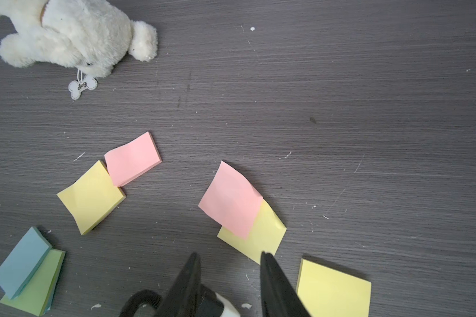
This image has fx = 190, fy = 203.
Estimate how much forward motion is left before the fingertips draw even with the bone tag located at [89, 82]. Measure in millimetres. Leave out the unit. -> 306
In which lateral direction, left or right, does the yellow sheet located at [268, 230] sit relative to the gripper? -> right
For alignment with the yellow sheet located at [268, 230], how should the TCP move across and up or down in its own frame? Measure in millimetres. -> 42 to the right and 108 down
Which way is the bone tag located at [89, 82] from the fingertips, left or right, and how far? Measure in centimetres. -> 26.8 to the left
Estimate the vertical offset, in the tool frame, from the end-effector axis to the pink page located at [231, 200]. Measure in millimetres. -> 83 down
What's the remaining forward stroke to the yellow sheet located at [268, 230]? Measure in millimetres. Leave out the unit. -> 118
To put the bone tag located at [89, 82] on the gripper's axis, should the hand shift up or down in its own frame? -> up
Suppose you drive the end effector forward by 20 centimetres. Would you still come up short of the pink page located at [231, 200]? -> No
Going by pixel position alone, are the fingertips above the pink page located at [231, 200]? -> No
